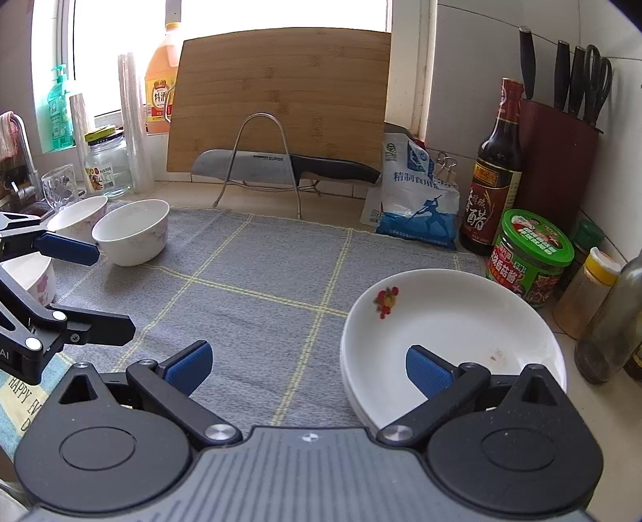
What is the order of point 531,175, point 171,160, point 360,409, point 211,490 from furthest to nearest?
point 171,160, point 531,175, point 360,409, point 211,490

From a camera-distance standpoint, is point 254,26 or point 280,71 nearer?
point 280,71

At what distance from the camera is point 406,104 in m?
0.492

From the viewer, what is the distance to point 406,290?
256 millimetres

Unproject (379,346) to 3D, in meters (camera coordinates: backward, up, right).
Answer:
(-0.228, -0.067, 0.047)

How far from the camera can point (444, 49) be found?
1.119 feet

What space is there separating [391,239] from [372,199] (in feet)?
0.257

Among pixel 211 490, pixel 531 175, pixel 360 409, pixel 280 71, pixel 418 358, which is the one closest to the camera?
pixel 211 490

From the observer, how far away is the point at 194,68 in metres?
0.405

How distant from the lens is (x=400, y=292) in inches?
10.01

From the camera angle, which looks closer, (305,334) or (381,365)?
(381,365)

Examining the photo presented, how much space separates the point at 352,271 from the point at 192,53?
45.4cm

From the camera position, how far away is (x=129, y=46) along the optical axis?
0.410 m

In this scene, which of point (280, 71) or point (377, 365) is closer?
point (377, 365)

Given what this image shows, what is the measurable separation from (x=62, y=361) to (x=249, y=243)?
0.863 ft

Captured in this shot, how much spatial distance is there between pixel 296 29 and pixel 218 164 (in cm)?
25.4

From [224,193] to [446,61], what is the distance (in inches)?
17.05

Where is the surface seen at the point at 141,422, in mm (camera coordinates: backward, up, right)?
(-50, -35, -39)

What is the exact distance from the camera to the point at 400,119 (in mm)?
513

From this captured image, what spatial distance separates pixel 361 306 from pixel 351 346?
41 mm

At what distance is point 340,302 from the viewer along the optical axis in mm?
293

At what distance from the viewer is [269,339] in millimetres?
251

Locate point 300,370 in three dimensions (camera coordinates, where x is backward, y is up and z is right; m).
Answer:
(-0.226, -0.086, -0.016)
